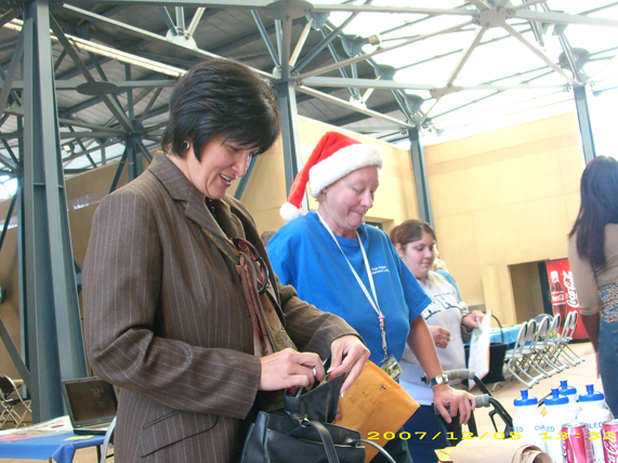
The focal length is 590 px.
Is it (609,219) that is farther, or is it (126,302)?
(609,219)

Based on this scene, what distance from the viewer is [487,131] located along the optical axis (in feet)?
49.6

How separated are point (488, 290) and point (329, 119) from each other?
6146 mm

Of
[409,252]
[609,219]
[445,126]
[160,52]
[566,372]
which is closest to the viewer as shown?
[609,219]

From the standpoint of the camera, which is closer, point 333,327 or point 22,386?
point 333,327

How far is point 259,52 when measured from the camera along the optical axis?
1263 centimetres

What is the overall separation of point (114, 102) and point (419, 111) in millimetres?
7445

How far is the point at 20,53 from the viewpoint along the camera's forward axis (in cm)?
678

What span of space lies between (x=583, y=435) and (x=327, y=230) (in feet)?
3.24

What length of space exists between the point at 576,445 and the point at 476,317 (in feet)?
6.15

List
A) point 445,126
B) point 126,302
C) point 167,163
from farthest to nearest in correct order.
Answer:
point 445,126 > point 167,163 > point 126,302

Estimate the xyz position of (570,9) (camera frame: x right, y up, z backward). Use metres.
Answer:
(5.43, 4.61, -12.22)

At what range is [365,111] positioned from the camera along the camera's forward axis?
12899 mm

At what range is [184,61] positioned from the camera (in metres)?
11.0

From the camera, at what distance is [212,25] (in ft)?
37.7

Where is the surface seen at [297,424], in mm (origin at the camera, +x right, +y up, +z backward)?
(-21, -347, -1053)

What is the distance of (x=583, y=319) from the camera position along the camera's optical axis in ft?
8.43

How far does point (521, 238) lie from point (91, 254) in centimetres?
1483

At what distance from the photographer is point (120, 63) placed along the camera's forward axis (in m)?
12.6

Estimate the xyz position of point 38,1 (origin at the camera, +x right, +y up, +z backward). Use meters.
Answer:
(-2.88, 2.45, -6.21)

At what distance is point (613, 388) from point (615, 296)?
0.38 meters

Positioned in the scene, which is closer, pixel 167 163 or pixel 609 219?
pixel 167 163

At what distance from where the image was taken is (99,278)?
100cm
